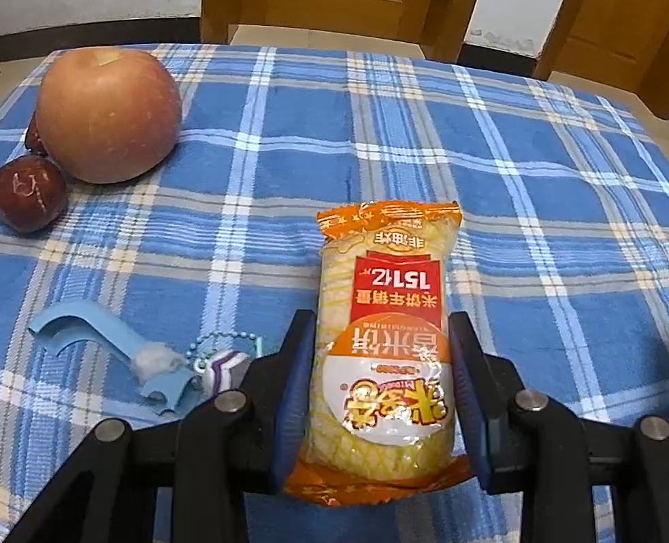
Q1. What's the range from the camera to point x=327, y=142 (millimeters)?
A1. It's roughly 222mm from the lens.

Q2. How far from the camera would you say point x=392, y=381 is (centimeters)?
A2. Roughly 10.3cm.

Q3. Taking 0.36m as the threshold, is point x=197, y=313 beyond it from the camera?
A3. no

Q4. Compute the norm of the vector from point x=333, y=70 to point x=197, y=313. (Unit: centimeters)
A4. ~20.0cm

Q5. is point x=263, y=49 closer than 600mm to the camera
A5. yes

